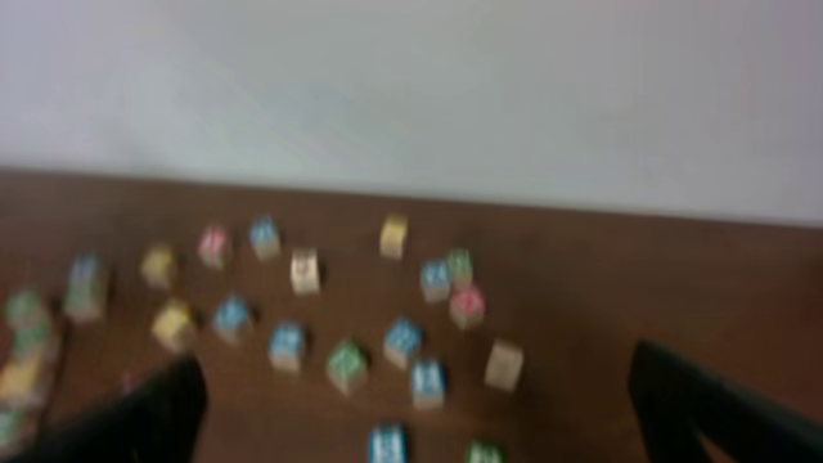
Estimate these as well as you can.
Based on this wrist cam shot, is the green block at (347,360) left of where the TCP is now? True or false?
true

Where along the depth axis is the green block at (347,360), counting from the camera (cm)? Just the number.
42.9

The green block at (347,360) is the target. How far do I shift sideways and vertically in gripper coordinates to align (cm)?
left by 6.3; down by 23.0

